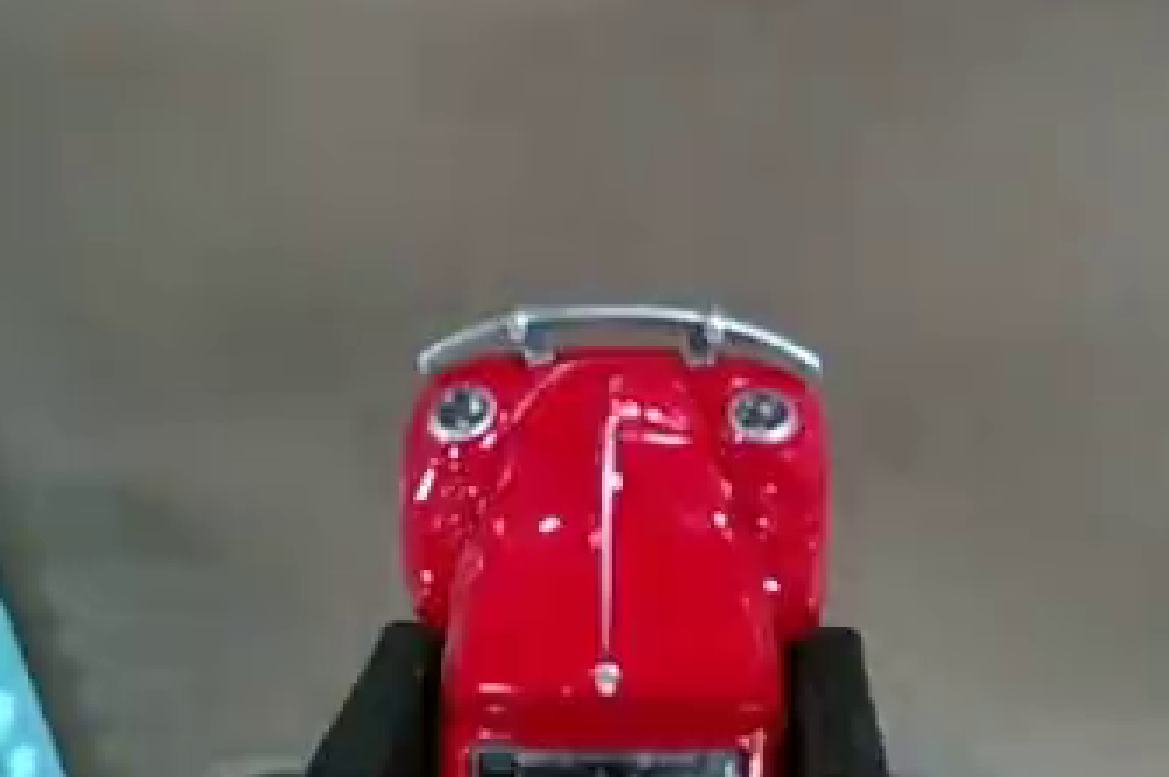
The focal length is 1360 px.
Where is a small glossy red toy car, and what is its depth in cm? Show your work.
Position in the image: (610, 488)
Endpoints: (442, 691), (785, 691)
Apparent span = 785 − 442 = 343 px
Actual span ≈ 3.2 cm
Distance from the camera = focal length × actual span ÷ apparent span = 1360 × 3.2 ÷ 343 = 12.7 cm
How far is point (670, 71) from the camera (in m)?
0.400
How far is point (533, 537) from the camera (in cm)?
13.3
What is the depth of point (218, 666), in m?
0.435
